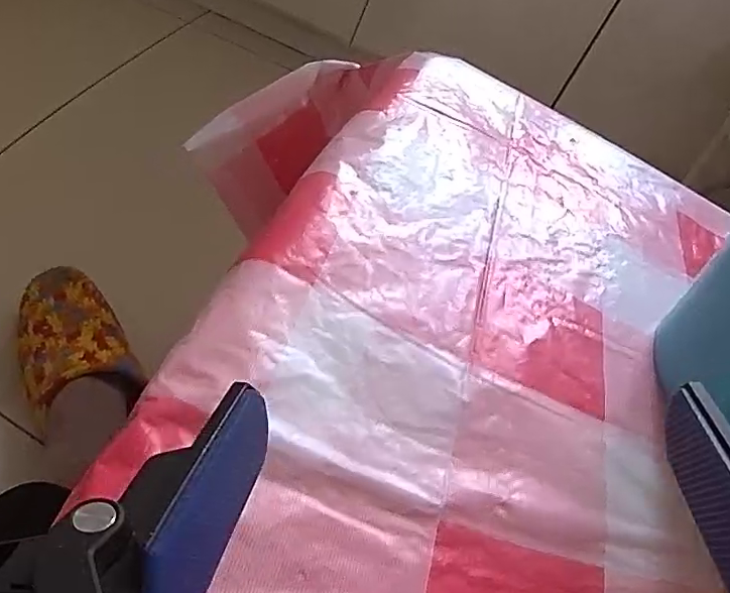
(1) distance camera point (164, 344)
Solution: 65.3 centimetres
(2) From the camera, how far is point (518, 213)?
Solution: 26.4 centimetres
(3) how far behind point (329, 349), depth-wise, is point (272, 158)?
Solution: 20.4 centimetres
(4) Camera-to-point (338, 576) range?
Solution: 14.0 centimetres
(5) Estimate the distance from the camera to point (58, 399).
Solution: 48.7 centimetres
